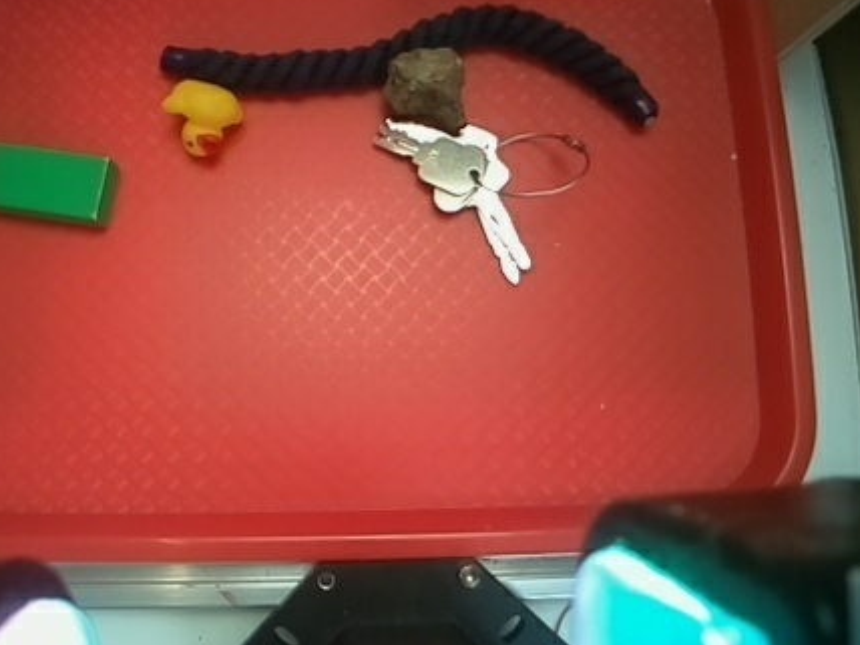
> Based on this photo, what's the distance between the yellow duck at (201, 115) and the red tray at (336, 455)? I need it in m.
~0.156 meters
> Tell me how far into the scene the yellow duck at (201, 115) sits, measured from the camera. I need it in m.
~0.279 meters
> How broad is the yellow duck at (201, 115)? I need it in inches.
~1.1 inches
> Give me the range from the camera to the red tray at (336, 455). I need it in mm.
~289 millimeters
